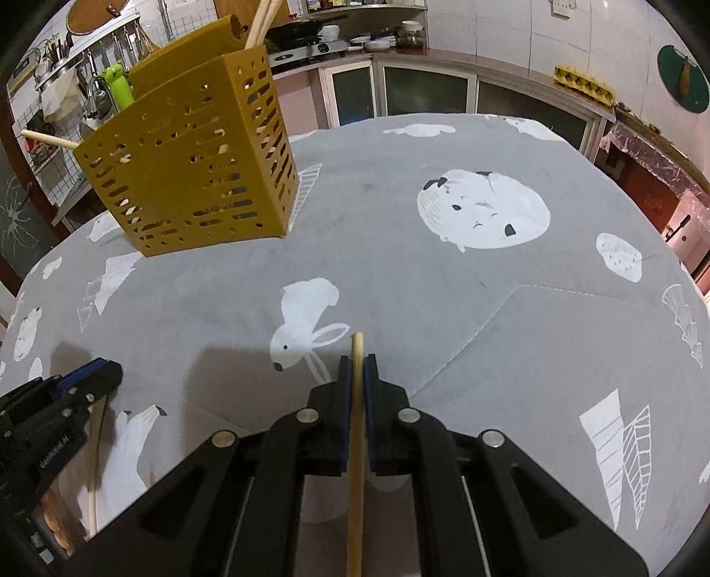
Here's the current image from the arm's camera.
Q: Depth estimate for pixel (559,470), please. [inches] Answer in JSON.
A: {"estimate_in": 3.1}
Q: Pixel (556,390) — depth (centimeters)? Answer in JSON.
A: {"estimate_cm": 10.2}
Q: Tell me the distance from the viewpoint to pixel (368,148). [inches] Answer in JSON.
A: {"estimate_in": 9.4}
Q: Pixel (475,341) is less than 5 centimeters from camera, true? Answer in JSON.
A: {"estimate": false}
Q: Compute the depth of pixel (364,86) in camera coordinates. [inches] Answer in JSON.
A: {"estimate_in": 42.4}
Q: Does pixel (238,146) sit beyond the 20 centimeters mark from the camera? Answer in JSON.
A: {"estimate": false}
